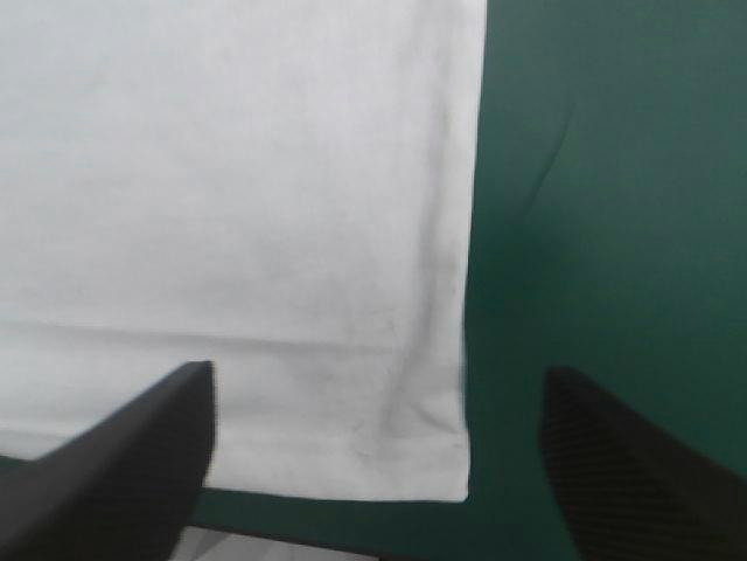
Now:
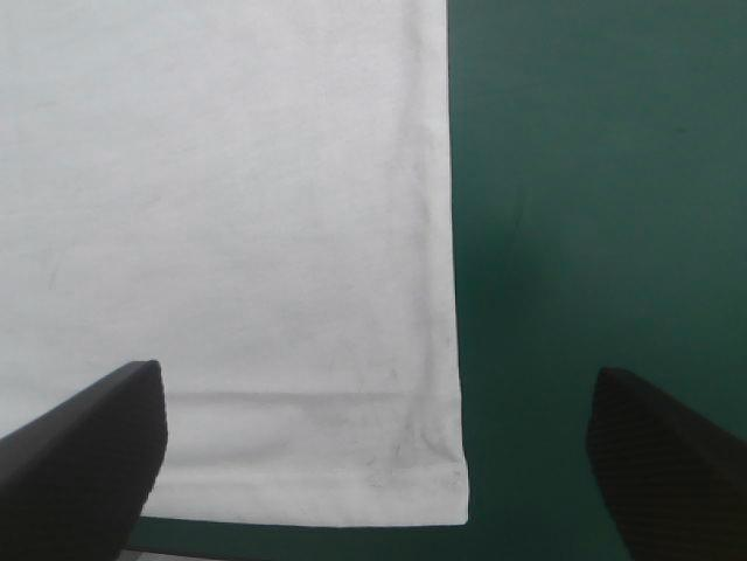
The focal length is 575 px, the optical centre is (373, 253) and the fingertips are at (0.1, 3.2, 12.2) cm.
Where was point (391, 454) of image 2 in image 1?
[382, 418]
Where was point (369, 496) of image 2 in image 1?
[354, 465]
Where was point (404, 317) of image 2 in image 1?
[406, 256]
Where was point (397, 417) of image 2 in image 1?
[392, 376]
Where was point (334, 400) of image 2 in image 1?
[318, 351]
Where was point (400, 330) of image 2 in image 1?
[401, 272]
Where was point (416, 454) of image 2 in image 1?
[409, 420]
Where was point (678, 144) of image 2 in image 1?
out of view
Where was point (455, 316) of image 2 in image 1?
[466, 264]
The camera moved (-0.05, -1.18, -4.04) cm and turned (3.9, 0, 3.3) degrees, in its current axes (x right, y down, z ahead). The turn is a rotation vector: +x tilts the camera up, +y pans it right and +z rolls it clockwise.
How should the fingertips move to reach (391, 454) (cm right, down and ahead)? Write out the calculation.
In image 1: (382, 418)
Lens distortion: small
Without the rotation = (382, 418) rotated by (-3.9, 0, -3.3) degrees = (393, 460)
Disparity in y = 460 - 454 = 6 px, too small to triangulate
Depth ≈ 22.6 cm
Right of the camera = (x - centre x) · depth / focal length = (391 - 373) · 22.6 / 575 = 0.7 cm
Down from the camera = (y - centre y) · depth / focal length = (454 - 253) · 22.6 / 575 = 7.9 cm
Offset = (right, down, depth) - fingertips = (0.7, 7.9, 22.6) - (0.1, 3.2, 12.2) = (0.6, 4.7, 10.4) cm
Between the fingers? no
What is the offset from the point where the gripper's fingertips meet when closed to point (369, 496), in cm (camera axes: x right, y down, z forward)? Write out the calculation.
In image 1: (354, 465)
Lens distortion: small, but there's too little parallax to triangulate reliably
Depth ≈ 22.9 cm
Right of the camera = (x - centre x) · depth / focal length = (369 - 373) · 22.9 / 575 = -0.2 cm
Down from the camera = (y - centre y) · depth / focal length = (496 - 253) · 22.9 / 575 = 9.7 cm
Offset = (right, down, depth) - fingertips = (-0.2, 9.7, 22.9) - (0.1, 3.2, 12.2) = (-0.3, 6.5, 10.7) cm
Between the fingers? no
